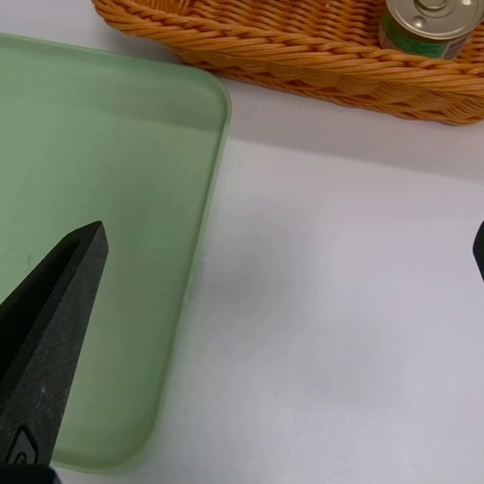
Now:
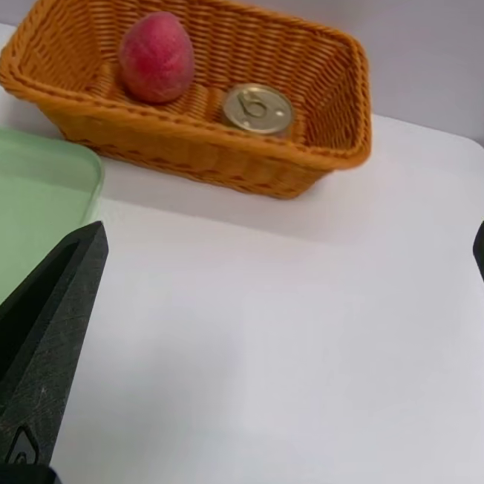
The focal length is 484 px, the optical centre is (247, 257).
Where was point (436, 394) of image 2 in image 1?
out of view
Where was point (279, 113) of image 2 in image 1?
[466, 2]
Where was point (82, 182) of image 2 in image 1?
[207, 121]
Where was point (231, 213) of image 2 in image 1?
[388, 149]
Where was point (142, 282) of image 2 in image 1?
[283, 251]
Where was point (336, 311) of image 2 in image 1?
out of view
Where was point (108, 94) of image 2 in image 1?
out of view
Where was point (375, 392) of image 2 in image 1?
out of view
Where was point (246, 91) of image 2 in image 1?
out of view
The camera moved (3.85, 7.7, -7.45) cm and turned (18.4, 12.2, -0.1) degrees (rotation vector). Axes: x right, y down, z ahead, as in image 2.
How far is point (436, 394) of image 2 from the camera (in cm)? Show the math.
Match in image 1: out of view, so can't triangulate
Estimated depth: about 37.4 cm
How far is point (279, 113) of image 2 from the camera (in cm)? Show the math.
Match in image 1: (466, 2)
Lens distortion: small
Corrected for the turn = (466, 2) rotated by (-18.4, -12.2, 0.1) degrees = (336, 187)
Parallax in y = 187 - 113 = 74 px
Pixels from centre = 187 - 257 = -70 px
Depth = (focal length * move down - pixels from centre * move ahead) / parallax = (484 * 7.7 - (-70) * (-7.45)) / 74 = (3726.8 - 521.5) / 74 = 3205.3 / 74 = 43.3 cm
